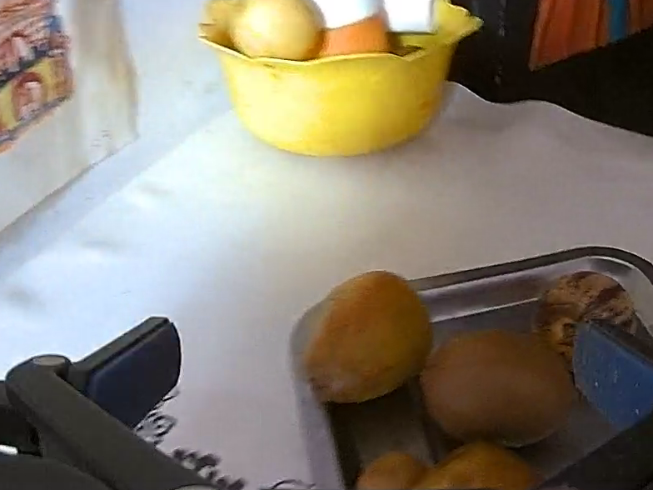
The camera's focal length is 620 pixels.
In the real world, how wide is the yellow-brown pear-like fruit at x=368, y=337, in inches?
roughly 2.4 in
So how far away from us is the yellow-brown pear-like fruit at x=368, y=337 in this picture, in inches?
roughly 10.0 in
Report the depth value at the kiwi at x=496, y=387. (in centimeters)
roughly 22.9 cm
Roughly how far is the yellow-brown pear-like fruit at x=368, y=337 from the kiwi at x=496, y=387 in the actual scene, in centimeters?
roughly 5.8 cm
